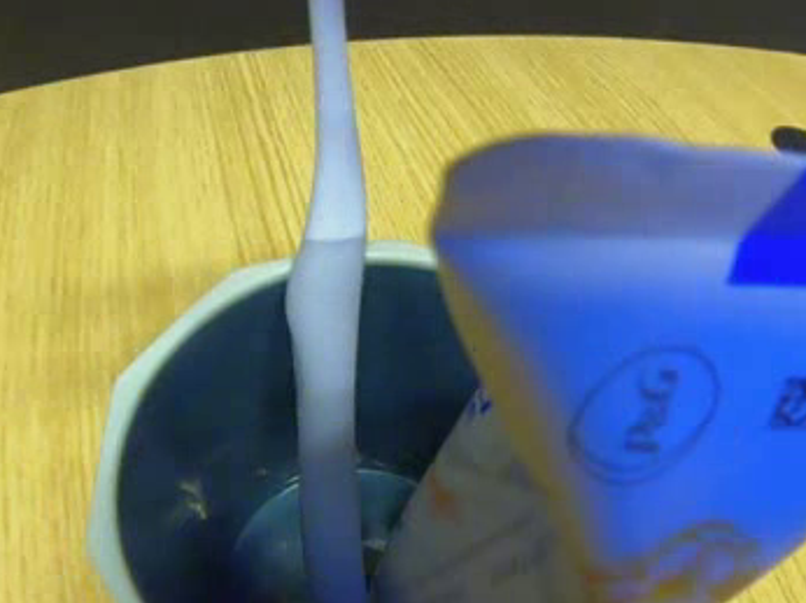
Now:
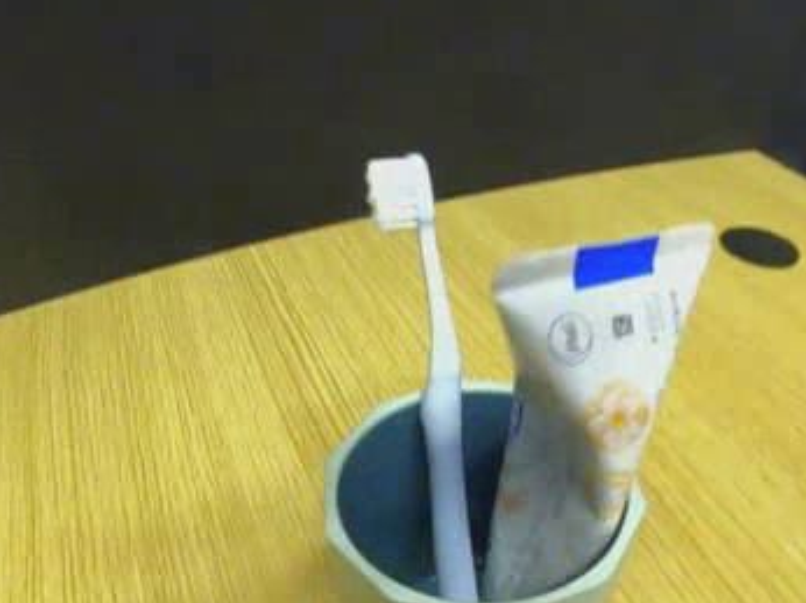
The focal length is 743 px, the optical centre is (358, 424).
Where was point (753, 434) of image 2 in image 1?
hidden
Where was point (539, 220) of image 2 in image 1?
[573, 75]
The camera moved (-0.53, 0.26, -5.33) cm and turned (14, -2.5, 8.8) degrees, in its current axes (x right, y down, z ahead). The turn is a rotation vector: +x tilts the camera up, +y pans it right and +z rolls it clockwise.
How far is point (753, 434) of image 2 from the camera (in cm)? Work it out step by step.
Match in image 1: hidden, so can't triangulate
Depth by eye ≈ 28.3 cm
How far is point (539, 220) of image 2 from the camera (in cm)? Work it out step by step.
Match in image 1: (573, 75)
Lens distortion: too large to triangulate
Depth by eye ≈ 41.1 cm
